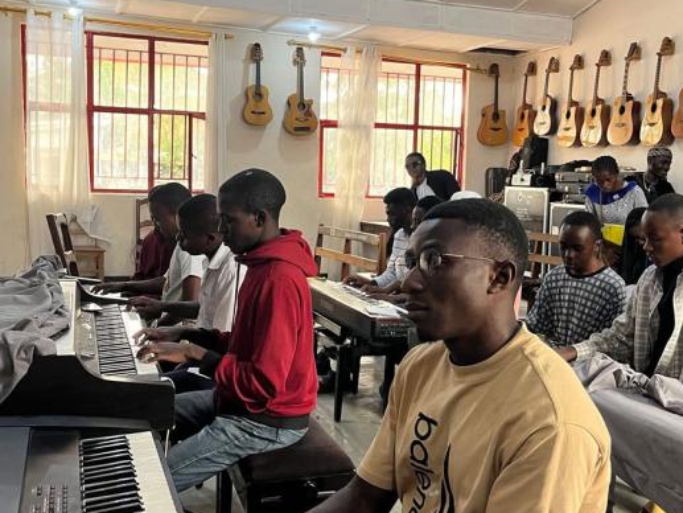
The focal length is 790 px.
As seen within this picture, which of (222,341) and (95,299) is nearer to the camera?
(222,341)

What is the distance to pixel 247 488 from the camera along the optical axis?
248 cm

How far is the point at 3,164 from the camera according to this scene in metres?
9.27

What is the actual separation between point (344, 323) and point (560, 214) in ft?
15.5

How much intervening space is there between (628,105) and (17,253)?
721 centimetres

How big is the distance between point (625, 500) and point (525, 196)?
6066mm

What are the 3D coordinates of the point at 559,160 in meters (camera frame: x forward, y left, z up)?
(9.90, -2.78, 1.22)

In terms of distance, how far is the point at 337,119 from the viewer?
1032 centimetres

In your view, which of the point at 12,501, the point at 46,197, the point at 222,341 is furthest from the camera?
the point at 46,197

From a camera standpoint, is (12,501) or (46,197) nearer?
(12,501)

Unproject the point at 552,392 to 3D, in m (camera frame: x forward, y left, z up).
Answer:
(1.23, -0.33, -0.21)

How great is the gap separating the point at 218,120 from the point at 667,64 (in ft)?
17.2

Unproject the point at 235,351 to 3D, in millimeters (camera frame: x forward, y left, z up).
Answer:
(2619, 348, -312)

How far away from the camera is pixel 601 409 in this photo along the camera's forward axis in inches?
104

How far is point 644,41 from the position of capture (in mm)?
8528

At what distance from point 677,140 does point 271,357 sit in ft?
22.4

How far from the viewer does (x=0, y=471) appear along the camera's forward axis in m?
1.68

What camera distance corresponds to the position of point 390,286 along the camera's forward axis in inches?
208

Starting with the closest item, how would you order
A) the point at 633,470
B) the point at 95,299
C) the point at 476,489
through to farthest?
the point at 476,489
the point at 633,470
the point at 95,299

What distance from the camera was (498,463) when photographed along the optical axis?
1237 mm

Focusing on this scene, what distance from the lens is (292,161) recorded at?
10.2 metres

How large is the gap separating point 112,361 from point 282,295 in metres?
0.60
